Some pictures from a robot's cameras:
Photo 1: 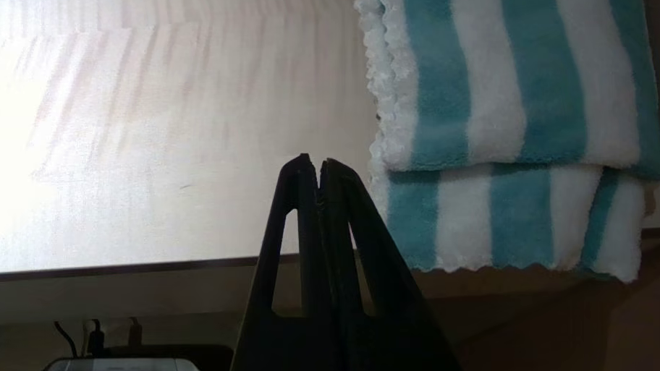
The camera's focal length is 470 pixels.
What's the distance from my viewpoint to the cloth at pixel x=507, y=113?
approx. 258 millimeters
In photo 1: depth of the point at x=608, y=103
approx. 261 millimeters
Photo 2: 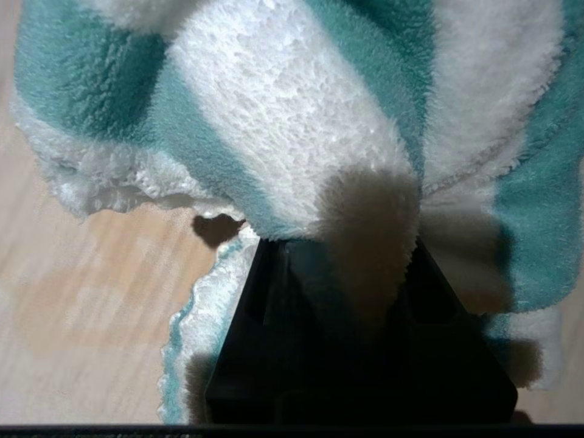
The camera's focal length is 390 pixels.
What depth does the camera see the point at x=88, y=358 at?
approx. 216 millimeters
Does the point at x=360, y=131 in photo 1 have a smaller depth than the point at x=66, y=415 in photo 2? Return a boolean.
false
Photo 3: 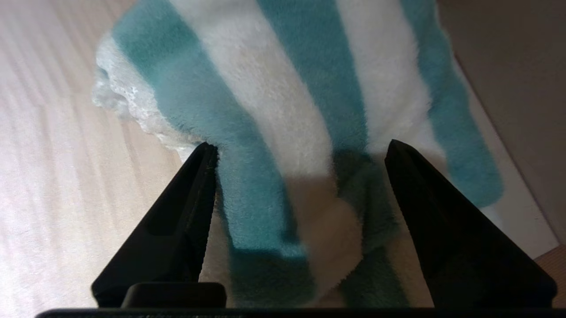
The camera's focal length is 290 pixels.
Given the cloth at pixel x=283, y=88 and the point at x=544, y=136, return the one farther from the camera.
the point at x=544, y=136
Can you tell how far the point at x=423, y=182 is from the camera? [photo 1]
approx. 279 millimeters
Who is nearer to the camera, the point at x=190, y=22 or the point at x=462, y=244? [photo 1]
the point at x=462, y=244
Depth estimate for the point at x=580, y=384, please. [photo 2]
approx. 188 millimeters
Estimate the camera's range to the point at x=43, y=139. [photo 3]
approx. 167 millimeters
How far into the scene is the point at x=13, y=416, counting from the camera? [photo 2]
approx. 216 millimeters
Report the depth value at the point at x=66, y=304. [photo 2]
approx. 220 millimeters
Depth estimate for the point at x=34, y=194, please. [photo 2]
approx. 228 millimeters
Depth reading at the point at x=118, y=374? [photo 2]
approx. 214 millimeters
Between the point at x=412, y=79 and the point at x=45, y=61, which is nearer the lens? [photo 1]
the point at x=412, y=79
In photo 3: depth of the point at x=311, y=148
approx. 92 millimeters
